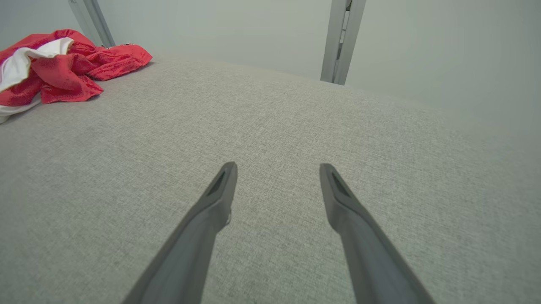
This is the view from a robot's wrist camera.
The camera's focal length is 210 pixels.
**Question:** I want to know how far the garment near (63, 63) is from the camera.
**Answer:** Around 10.7 inches

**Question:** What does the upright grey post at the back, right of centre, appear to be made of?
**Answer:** It appears to be made of metal.

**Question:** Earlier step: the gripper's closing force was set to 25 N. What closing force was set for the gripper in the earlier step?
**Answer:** 25 N

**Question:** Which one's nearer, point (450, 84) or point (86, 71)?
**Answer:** Point (86, 71)

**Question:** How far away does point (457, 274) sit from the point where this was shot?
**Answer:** Around 5.0 inches

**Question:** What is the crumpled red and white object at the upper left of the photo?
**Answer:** It is a piece of cloth, possibly a garment.

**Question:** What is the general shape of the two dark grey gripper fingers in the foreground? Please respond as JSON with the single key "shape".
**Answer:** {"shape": "long and tapered"}

